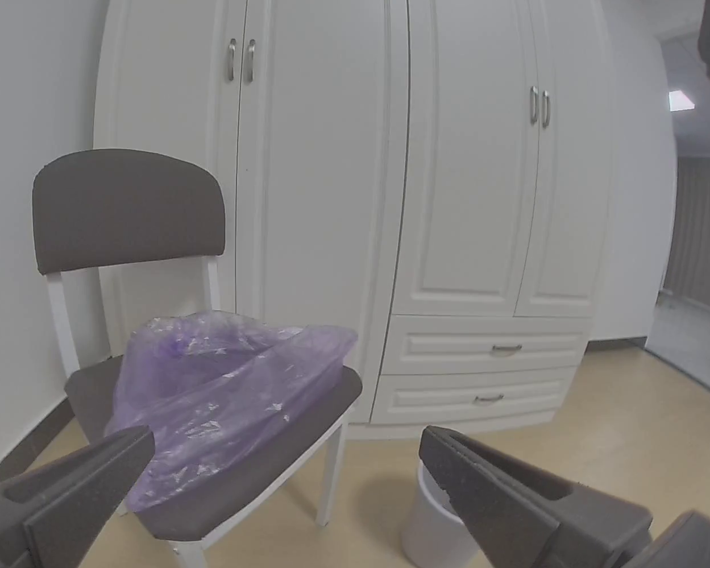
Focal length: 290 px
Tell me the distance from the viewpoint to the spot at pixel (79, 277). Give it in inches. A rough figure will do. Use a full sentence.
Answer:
The camera sees the spot at pixel (79, 277) at a depth of 27 in.
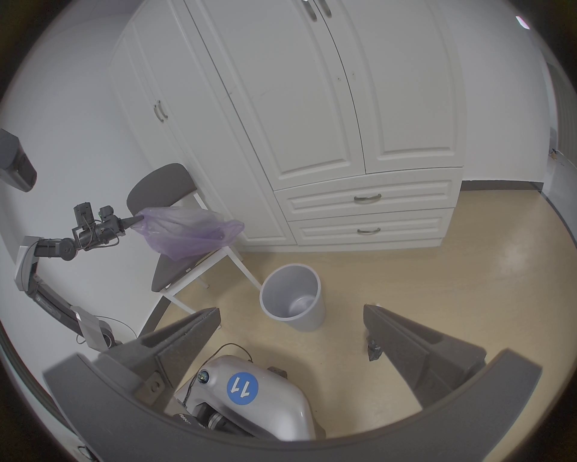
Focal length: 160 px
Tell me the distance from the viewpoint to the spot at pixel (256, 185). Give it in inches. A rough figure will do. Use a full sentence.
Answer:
The camera sees the spot at pixel (256, 185) at a depth of 28 in.
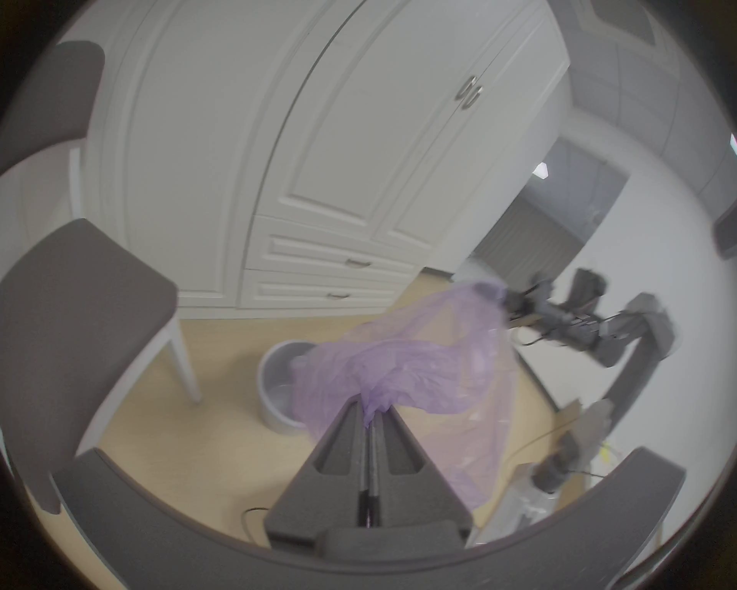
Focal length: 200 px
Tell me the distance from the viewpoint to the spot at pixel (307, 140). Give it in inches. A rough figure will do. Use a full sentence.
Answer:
The camera sees the spot at pixel (307, 140) at a depth of 15 in.
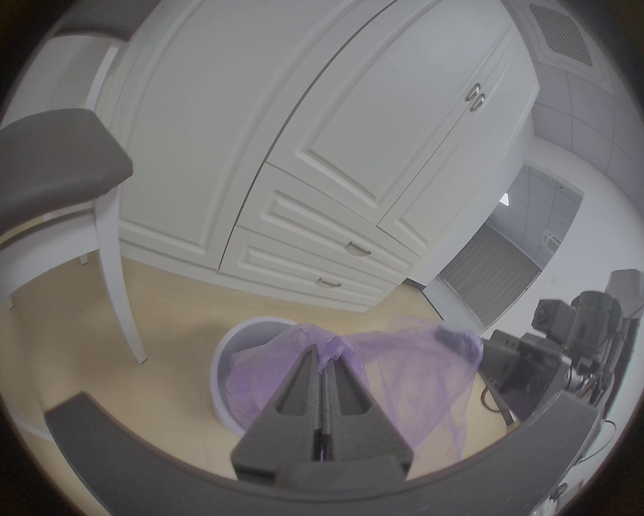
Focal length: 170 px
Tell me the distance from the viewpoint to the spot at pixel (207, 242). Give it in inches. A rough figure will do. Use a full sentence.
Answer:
The camera sees the spot at pixel (207, 242) at a depth of 17 in.
